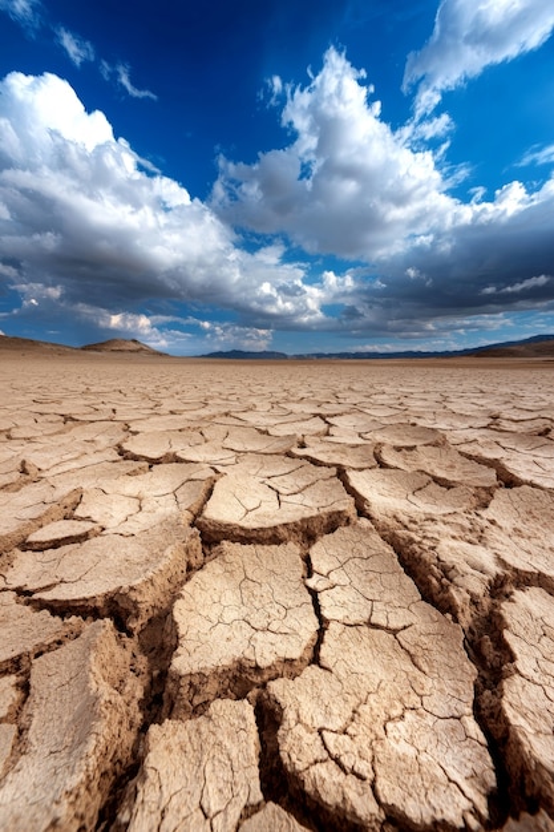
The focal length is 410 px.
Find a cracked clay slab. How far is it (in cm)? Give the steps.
Pixel: (383, 702)
Edges: (343, 529), (412, 827)
Size in pixels = √((412 - 343)² + (827 - 529)²) = 306 px
Real size ≈ 52.0 cm
Depth = focal length · real size / size in pixels = 410 · 52.0 / 306 = 69.7 cm
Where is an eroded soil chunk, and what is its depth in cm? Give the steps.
Pixel: (241, 625)
Edges: (174, 713), (296, 548)
Size in pixels = √((296 - 174)² + (713 - 548)²) = 205 px
Real size ≈ 43.1 cm
Depth = focal length · real size / size in pixels = 410 · 43.1 / 205 = 86.2 cm
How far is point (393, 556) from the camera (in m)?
1.067
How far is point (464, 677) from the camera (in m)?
0.766
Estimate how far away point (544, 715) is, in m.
0.694
